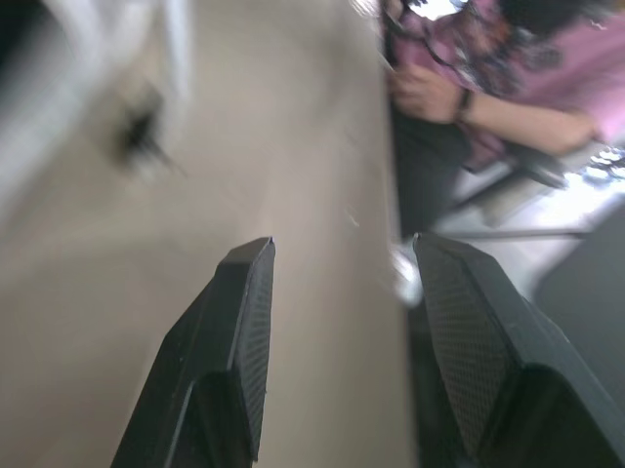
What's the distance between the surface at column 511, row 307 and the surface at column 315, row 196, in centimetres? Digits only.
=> 10.4
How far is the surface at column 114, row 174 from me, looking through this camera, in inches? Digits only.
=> 4.3
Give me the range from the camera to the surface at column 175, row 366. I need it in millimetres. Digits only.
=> 61
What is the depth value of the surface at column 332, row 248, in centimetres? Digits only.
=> 15.2
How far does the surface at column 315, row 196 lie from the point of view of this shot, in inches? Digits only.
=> 6.3
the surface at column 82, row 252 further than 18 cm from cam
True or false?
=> false
